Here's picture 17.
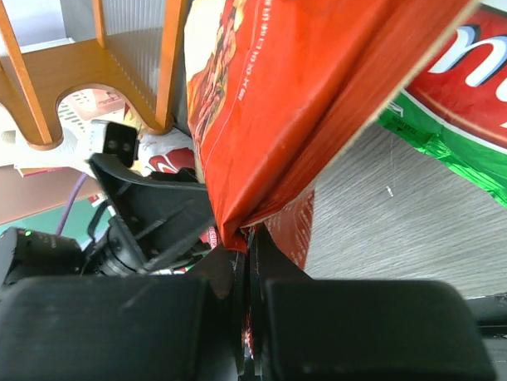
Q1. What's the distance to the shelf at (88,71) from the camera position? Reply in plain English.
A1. Estimated at 45.8 cm.

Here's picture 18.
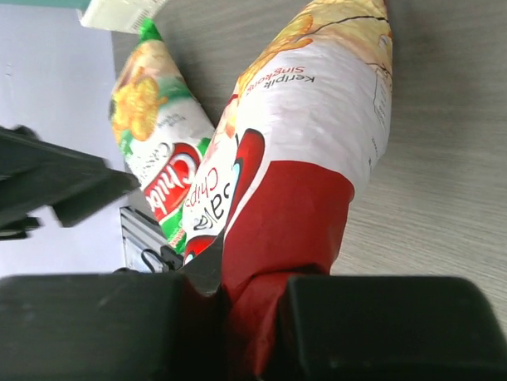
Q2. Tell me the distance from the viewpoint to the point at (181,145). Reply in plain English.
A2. Maybe 37.8 cm.

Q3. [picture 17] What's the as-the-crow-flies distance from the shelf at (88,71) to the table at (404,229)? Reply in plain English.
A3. Around 45.3 cm.

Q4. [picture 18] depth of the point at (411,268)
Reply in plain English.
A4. 26.6 cm from the camera.

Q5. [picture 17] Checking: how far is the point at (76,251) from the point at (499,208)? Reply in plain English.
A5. My estimate is 31.5 cm.

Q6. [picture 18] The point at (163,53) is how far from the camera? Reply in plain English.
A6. Roughly 42.1 cm.

